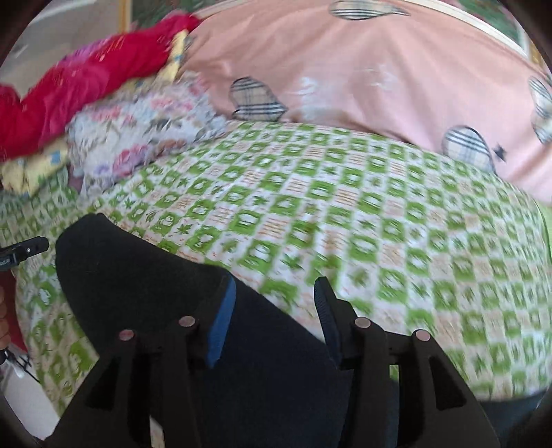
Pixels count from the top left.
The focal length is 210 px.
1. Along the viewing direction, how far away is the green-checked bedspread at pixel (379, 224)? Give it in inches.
10.9
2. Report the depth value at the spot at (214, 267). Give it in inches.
8.2
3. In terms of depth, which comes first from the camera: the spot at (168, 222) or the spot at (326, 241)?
spot at (326, 241)
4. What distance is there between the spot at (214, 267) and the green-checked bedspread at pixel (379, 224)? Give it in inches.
9.0
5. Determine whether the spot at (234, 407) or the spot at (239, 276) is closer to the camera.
spot at (234, 407)
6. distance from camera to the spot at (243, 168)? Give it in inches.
14.8
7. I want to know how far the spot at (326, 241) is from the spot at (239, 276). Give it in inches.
4.4
